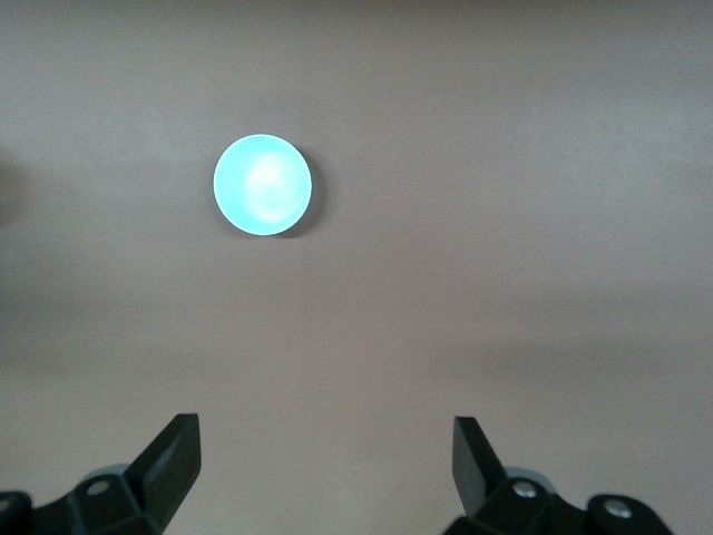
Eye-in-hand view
Q: Along the viewing direction, how far away is the point at (87, 48)?
Options: 1.20 metres | 0.11 metres | 0.54 metres | 0.25 metres
A: 0.54 metres
Q: Say the depth of the point at (81, 239).
Options: 0.15 metres | 0.58 metres | 0.30 metres
A: 0.58 metres
Q: need distance the point at (337, 241) to the point at (675, 206)
Options: 1.28 metres | 0.44 metres | 0.62 metres | 0.89 metres
A: 0.44 metres
Q: How far does the point at (531, 278) lie from the point of view of this shot?
Options: 3.81 metres | 0.56 metres | 1.07 metres | 2.02 metres
A: 0.56 metres
Q: distance the point at (57, 327) and the point at (40, 401)
Options: 0.07 metres | 0.12 metres | 0.04 metres
A: 0.12 metres
